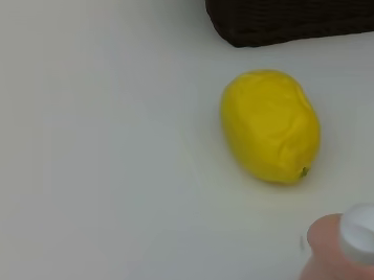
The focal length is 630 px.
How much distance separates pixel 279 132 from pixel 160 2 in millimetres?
215

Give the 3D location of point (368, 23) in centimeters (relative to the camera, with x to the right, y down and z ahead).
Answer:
(14.6, -9.4, 51.0)

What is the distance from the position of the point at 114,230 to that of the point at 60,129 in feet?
0.329

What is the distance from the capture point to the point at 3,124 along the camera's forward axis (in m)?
0.482

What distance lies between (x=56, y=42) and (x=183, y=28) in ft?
0.340

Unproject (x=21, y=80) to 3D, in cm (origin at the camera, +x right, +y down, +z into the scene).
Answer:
(-12.6, -4.5, 51.2)

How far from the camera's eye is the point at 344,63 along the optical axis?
1.651ft

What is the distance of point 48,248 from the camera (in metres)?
0.408

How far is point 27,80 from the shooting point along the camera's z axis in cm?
51.2

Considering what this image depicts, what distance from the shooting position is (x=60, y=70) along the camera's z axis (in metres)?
0.518

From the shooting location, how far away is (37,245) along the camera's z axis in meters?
0.410

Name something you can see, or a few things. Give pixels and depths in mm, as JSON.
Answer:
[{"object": "pink bottle", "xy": [350, 278], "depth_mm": 322}]

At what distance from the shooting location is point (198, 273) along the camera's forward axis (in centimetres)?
38.8

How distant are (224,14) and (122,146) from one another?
12.6 centimetres

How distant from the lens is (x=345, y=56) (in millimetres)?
509
